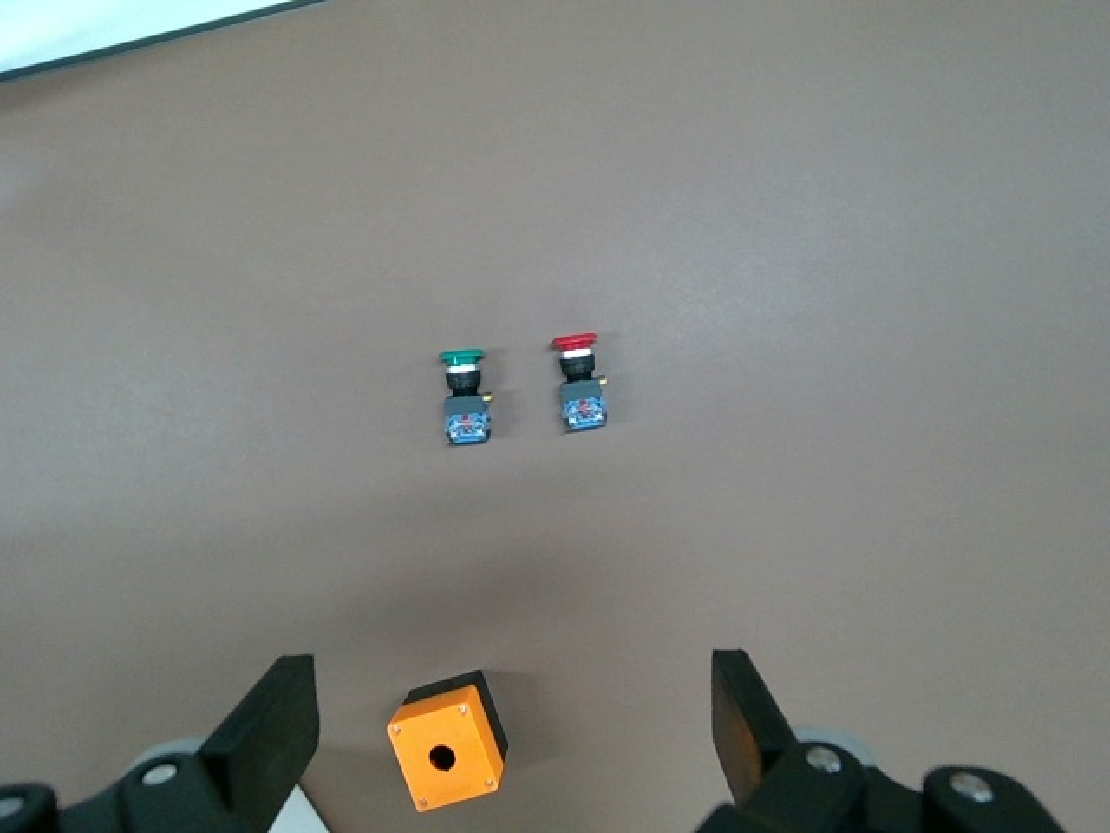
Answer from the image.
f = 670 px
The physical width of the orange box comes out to 0.088 m.
